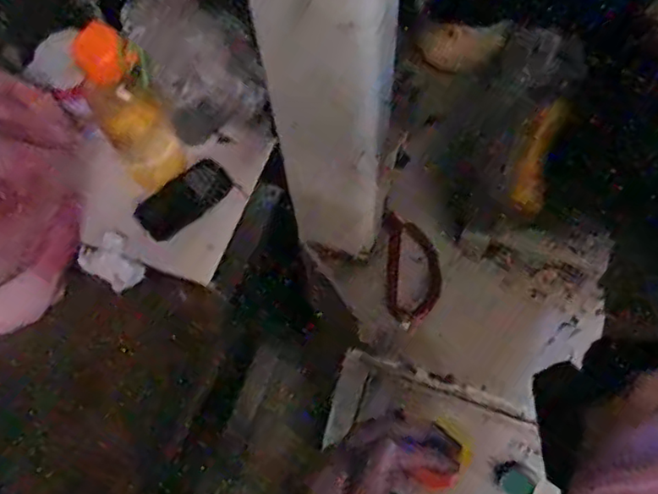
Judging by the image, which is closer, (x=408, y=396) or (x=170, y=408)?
(x=408, y=396)

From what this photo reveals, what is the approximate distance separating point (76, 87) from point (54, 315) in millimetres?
260

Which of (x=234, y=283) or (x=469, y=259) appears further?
(x=234, y=283)

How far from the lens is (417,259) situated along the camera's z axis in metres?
0.530

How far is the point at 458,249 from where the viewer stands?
52.1cm

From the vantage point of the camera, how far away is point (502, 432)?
0.473 m

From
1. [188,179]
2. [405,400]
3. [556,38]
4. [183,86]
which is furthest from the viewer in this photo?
[188,179]

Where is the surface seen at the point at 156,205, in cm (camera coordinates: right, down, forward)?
(-20.1, -4.8, 70.0)

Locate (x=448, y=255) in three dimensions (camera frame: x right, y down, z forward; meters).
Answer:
(0.104, 0.008, 0.523)

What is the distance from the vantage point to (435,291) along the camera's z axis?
52.2cm

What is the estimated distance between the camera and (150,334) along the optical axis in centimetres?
68.0

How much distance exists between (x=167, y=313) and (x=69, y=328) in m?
0.108

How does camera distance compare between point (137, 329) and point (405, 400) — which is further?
point (137, 329)

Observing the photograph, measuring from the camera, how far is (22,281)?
647 millimetres

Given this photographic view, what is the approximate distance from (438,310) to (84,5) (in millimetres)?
508

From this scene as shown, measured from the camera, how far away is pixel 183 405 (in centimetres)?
66.4

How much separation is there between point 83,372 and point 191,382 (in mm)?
119

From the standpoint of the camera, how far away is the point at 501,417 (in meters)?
0.477

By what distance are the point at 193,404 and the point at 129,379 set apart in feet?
0.250

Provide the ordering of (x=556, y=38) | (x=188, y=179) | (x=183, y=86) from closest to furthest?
(x=556, y=38), (x=183, y=86), (x=188, y=179)

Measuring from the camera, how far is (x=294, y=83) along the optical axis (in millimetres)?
328

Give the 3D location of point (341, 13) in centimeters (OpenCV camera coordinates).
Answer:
(0.6, -11.2, 28.6)

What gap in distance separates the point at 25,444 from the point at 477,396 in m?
0.474
